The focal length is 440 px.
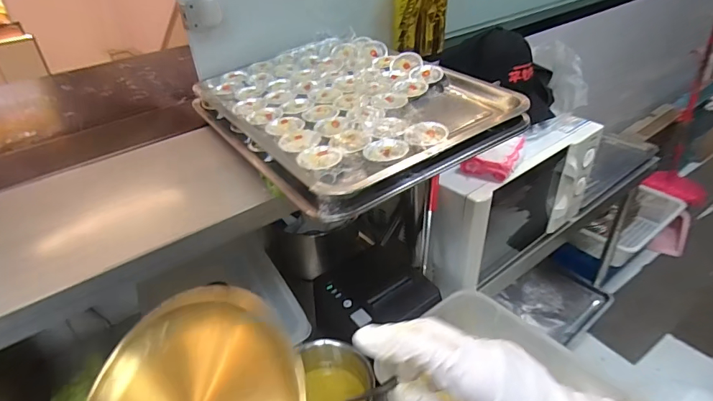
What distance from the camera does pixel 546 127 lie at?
0.953 metres

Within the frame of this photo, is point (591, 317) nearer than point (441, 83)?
No

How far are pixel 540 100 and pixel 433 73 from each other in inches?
15.79

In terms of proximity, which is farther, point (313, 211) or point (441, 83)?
point (441, 83)

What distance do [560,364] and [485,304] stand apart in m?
0.129

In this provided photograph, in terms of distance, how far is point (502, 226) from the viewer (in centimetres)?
240.6

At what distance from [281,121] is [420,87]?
22.3 centimetres

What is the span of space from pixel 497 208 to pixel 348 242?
65.25 inches

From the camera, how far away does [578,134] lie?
0.961 m

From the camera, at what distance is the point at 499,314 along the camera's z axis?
0.657 meters

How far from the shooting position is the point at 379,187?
498 millimetres

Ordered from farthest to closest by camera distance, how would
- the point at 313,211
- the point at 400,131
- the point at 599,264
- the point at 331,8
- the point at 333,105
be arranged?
the point at 599,264, the point at 331,8, the point at 333,105, the point at 400,131, the point at 313,211

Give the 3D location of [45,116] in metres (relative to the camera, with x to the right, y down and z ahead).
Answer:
(-0.623, -0.169, 0.879)

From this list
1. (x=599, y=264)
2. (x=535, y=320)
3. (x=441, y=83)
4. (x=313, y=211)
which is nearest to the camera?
(x=313, y=211)

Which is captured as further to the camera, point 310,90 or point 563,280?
point 563,280

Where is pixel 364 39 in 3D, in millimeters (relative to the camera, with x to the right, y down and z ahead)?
(14, -305, 832)

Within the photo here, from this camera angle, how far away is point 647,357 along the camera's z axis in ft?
5.365

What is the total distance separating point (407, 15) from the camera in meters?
0.968

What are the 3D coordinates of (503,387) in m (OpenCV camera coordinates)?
(0.090, 0.115, 0.270)

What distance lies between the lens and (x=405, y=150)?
0.525 m

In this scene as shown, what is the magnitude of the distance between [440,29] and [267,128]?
0.613 m

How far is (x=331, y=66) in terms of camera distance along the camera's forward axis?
78.6 centimetres

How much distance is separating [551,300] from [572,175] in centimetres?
95.8
